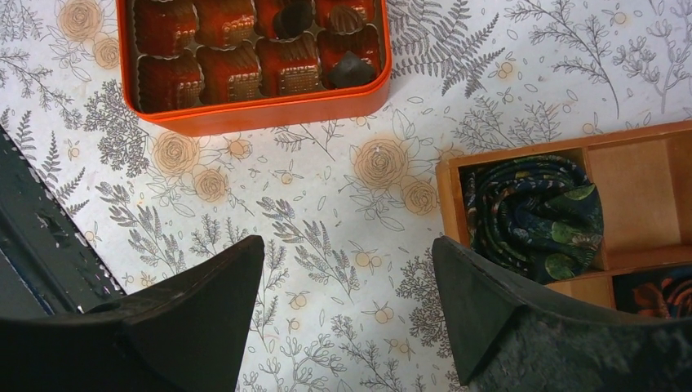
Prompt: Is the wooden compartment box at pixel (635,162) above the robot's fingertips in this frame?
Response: yes

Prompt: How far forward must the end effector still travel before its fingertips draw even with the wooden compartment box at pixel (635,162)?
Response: 11.1 centimeters

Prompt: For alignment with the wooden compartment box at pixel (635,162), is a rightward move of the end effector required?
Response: yes

